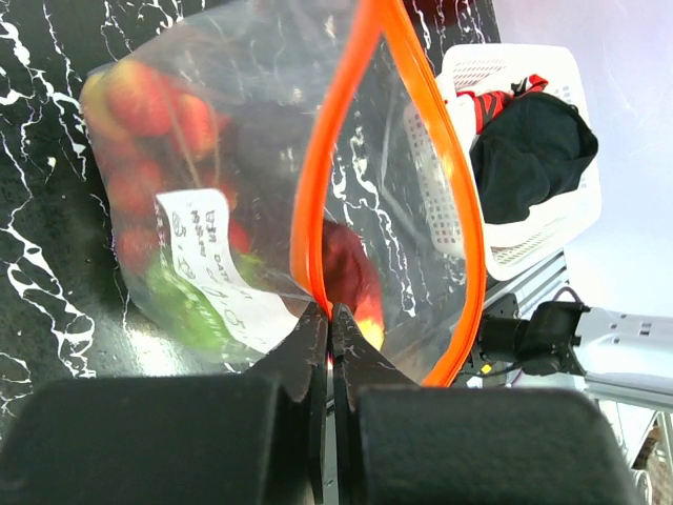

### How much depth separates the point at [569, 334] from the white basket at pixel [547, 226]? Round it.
Roughly 13 centimetres farther from the camera.

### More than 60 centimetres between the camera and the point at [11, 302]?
no

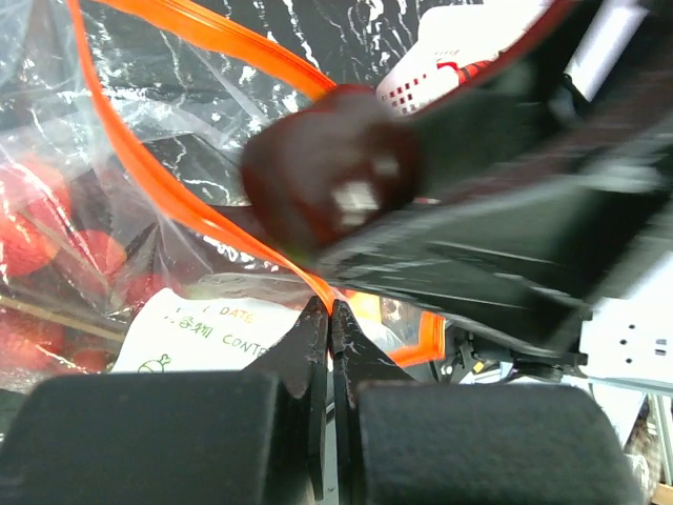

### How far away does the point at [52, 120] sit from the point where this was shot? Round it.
26 centimetres or so.

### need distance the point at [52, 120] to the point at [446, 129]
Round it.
They're about 25 centimetres apart.

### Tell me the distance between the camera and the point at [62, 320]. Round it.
It's roughly 25 centimetres from the lens.

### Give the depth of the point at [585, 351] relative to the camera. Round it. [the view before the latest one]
Around 45 centimetres.

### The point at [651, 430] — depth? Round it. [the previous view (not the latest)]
That's 106 centimetres.

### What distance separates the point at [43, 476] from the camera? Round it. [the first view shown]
It's about 3 centimetres away.

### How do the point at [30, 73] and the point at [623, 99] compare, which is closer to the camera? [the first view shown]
The point at [30, 73], I think.

